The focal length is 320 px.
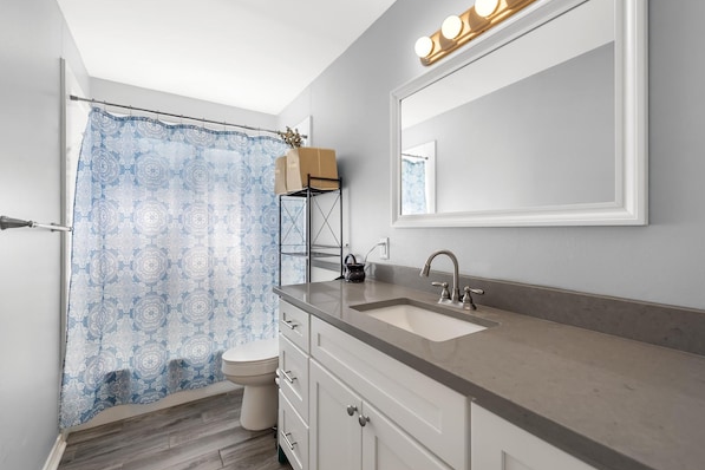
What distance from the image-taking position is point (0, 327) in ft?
3.67

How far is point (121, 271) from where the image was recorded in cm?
216

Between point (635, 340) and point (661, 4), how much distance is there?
85 centimetres

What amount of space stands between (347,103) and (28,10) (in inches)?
58.7

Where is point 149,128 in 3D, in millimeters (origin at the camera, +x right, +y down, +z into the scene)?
(-1399, -739, 2259)

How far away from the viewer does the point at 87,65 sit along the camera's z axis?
2.27 metres

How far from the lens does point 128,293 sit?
7.16ft

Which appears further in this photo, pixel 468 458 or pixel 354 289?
pixel 354 289

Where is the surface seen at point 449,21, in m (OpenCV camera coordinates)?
(0.39, -0.86, 1.29)

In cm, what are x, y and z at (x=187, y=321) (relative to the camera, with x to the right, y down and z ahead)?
(-119, 62, 236)

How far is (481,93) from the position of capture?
126 centimetres

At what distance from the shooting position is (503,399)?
21.7 inches

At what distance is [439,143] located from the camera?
4.72 ft

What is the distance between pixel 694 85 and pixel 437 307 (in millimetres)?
921

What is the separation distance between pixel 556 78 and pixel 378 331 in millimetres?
981

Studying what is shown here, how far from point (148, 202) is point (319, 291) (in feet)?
4.99

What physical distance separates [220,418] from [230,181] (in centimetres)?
167

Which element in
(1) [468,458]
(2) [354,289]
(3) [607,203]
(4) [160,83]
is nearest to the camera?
(1) [468,458]

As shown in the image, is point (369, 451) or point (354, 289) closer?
point (369, 451)

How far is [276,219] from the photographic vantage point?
267cm

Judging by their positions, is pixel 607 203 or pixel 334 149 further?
pixel 334 149

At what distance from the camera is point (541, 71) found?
1070mm

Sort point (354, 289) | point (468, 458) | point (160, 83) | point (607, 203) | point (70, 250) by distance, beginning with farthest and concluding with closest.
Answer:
point (160, 83) > point (70, 250) > point (354, 289) > point (607, 203) > point (468, 458)
